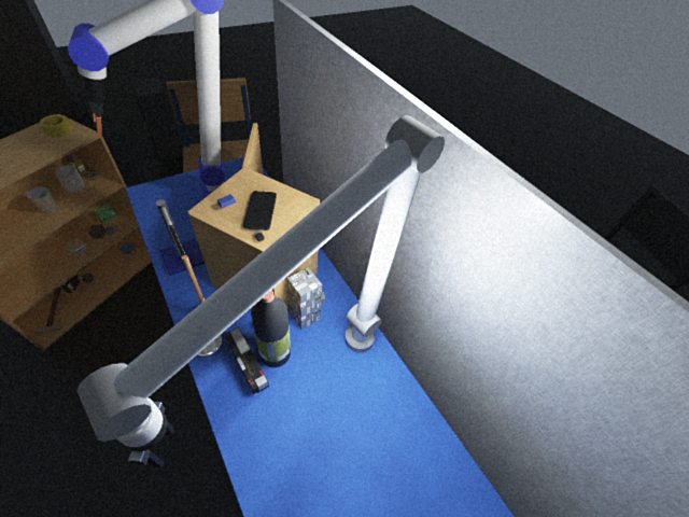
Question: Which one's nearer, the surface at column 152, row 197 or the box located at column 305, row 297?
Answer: the box located at column 305, row 297

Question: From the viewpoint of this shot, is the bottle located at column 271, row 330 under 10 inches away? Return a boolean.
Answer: false

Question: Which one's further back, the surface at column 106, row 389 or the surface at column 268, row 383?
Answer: the surface at column 268, row 383

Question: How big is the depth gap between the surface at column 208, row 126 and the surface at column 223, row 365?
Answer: approx. 7.7 inches

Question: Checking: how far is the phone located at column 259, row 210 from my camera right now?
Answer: approx. 37.8 inches

